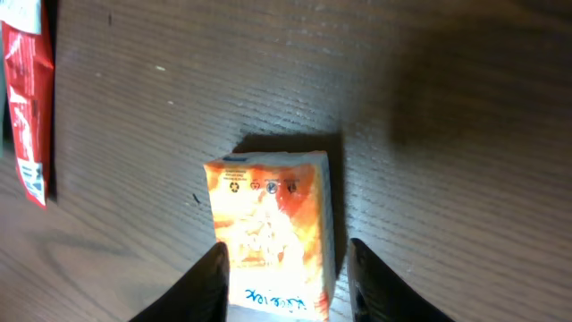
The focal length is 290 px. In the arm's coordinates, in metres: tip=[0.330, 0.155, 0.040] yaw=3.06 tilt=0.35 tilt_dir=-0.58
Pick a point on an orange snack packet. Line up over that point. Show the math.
Orange snack packet: pixel (269, 187)
Where the gripper would land: (300, 233)
Error right in the picture ~ -0.013 m
Error up in the picture ~ 0.018 m
Picture right, in the arm's axes = (cos(yaw), sin(yaw)) = (cos(3.06), sin(3.06)) = (-0.997, 0.082)
Picture up, in the arm's axes = (-sin(yaw), cos(yaw)) = (-0.082, -0.997)
Move = error right * picture right + error up * picture up = -0.013 * (-0.997, 0.082) + 0.018 * (-0.082, -0.997) = (0.011, -0.019) m
New position = tip + move = (0.330, 0.155) + (0.011, -0.019) = (0.341, 0.136) m
Distance to move = sqrt(0.011**2 + (-0.019)**2) = 0.022 m
Already lined up (within 0.02 m)? 0.022 >= 0.02, so no
